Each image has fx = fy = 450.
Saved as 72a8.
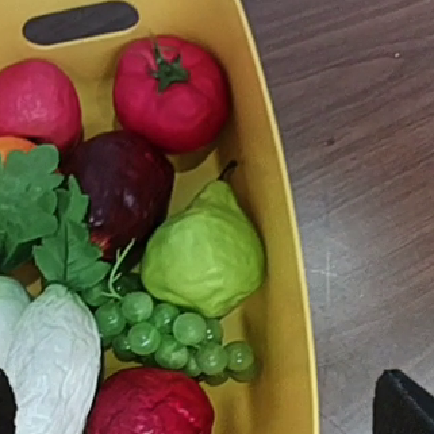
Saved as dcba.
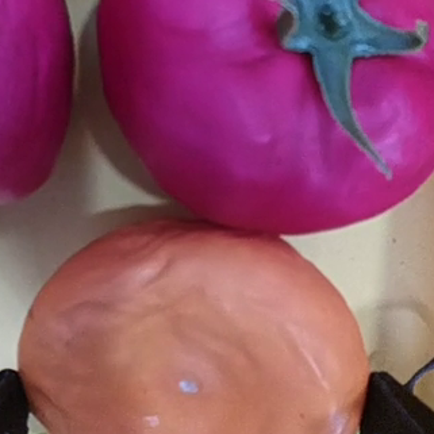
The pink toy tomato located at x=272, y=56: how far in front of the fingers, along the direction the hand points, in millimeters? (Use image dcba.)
8 mm
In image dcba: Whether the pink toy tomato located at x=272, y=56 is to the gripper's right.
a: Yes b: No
a
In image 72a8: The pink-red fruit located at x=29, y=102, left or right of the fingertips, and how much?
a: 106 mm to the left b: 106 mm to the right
a
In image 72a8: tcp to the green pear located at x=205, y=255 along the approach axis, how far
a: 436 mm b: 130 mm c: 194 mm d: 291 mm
b
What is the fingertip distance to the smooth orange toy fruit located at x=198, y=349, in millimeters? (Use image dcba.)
23 mm
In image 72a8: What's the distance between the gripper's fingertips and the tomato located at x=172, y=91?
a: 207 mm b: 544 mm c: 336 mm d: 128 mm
a
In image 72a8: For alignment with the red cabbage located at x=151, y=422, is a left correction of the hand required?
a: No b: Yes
b
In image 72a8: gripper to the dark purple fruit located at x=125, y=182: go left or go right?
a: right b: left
b
